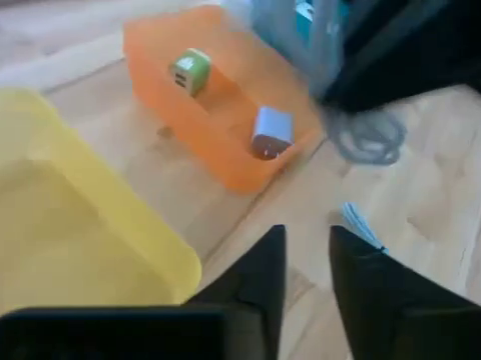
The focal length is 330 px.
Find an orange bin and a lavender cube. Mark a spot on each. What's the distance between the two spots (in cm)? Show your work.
Orange bin: at (207, 120), depth ≈ 28.7 cm
Lavender cube: at (272, 131), depth ≈ 33.6 cm
Offset across the image ≈ 5.6 cm
Depth offset = 33.6 - 28.7 = 4.9 cm
Distance = √(offset across the image² + depth offset²) = √(5.6² + 4.9²) = 7.4 cm
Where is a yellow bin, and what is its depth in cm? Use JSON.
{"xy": [47, 220], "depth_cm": 24.3}
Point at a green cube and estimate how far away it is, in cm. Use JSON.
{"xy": [188, 72], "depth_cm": 33.9}
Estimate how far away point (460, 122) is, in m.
0.550
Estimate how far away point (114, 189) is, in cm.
25.6
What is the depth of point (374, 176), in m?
0.401
